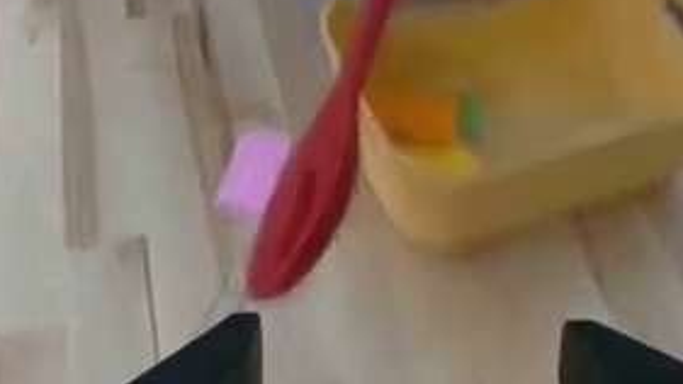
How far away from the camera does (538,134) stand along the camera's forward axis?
20.51 inches

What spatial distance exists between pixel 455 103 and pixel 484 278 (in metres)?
0.12

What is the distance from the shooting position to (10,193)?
20.84 inches

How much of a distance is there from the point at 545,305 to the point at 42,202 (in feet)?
1.09

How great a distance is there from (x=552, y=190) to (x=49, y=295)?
0.30 meters

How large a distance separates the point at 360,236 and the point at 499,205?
0.11 m

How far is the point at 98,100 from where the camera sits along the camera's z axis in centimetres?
59.4

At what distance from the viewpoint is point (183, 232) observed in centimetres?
50.7

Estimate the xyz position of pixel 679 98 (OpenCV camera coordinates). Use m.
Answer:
(0.208, -0.057, 0.485)

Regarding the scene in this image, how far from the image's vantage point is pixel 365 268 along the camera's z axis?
0.49m

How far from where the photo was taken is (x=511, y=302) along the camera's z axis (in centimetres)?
46.9

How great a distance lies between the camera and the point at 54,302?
0.47 metres

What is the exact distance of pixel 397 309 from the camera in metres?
0.47

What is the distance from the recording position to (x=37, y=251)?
1.623 feet

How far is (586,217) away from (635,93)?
86 mm

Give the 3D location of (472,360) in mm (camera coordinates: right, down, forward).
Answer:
(74, 96, 444)

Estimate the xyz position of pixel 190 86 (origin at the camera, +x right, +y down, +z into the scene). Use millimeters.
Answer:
(-116, -81, 607)
